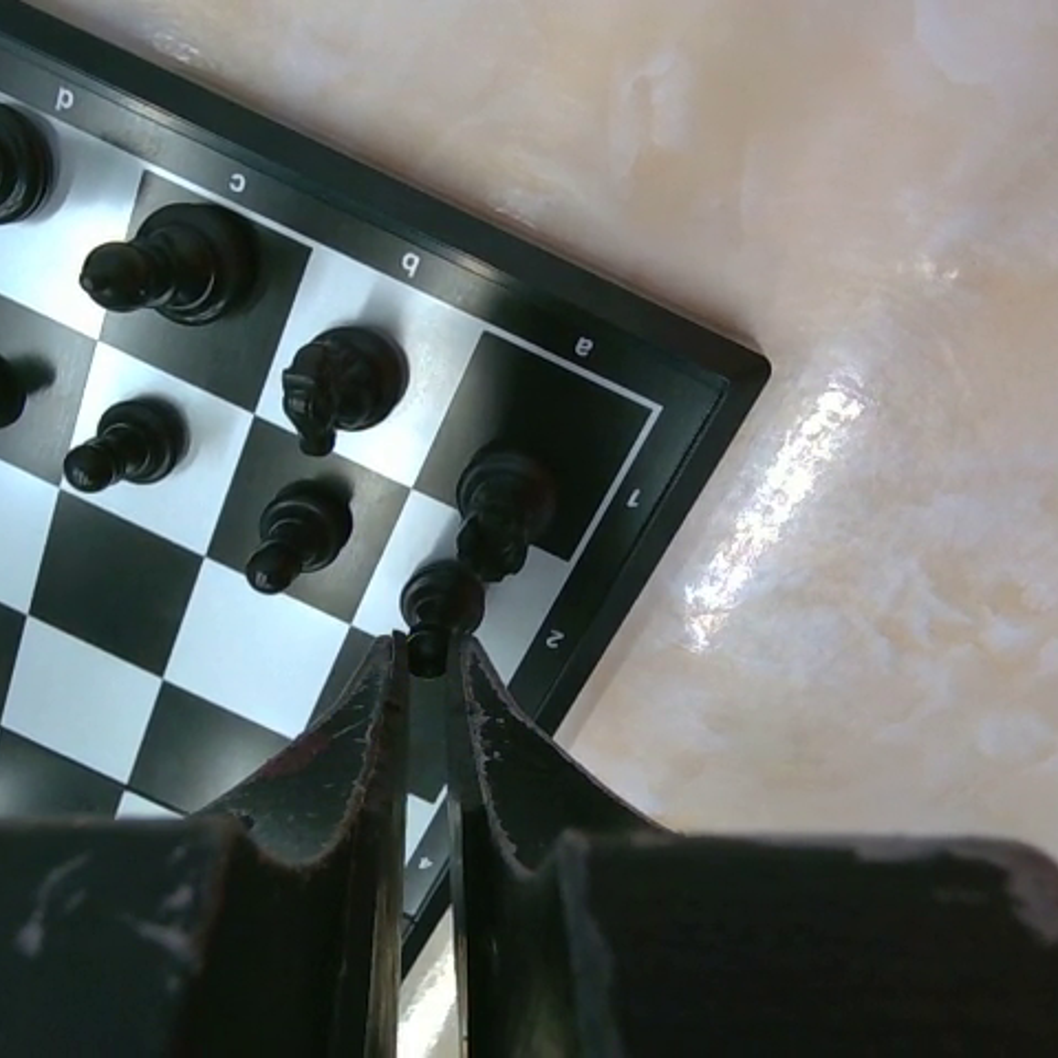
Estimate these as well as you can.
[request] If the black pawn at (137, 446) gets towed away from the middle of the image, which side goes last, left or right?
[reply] right
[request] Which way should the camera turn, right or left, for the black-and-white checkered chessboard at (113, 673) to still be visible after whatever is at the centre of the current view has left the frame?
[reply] left
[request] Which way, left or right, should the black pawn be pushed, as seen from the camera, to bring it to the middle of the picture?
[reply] right
